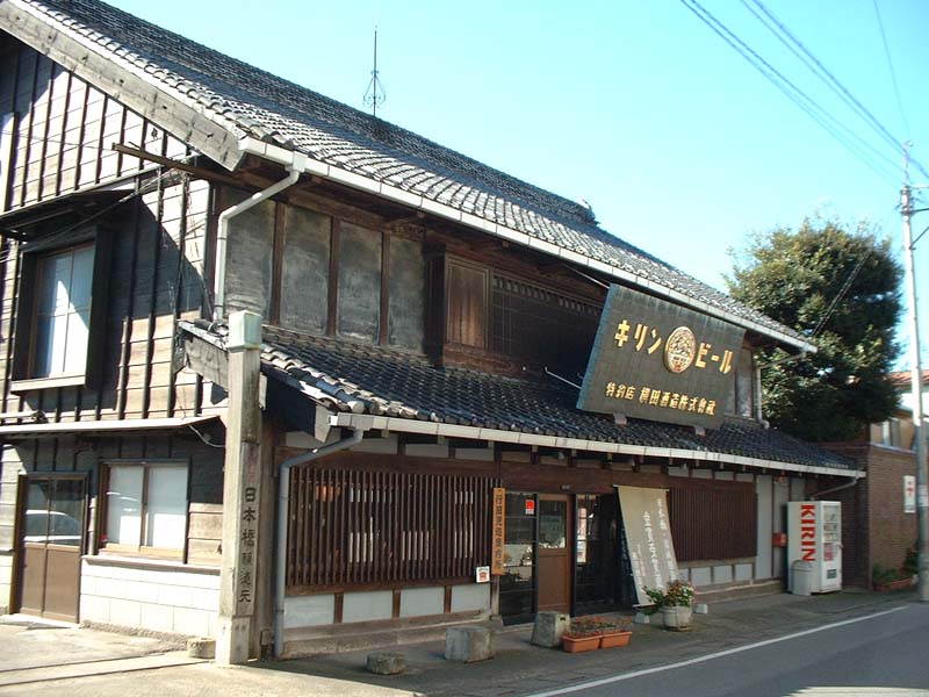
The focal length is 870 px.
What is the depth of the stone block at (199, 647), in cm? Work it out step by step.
Edge pixels: (186, 648), (215, 648)
Physical size ≈ 32.2 cm
Apparent size = 215 − 186 = 29 px
Distance from the camera = focal length × physical size ÷ apparent size = 870 × 32.2 ÷ 29 = 966.0 cm
